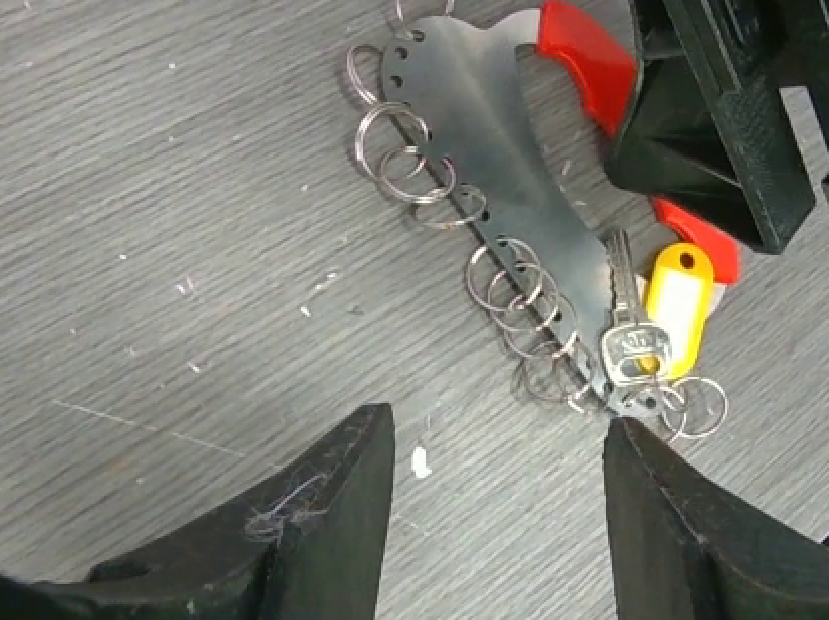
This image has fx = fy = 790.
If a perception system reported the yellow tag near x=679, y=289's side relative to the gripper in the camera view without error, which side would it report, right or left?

right

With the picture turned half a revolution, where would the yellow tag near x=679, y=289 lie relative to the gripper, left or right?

left

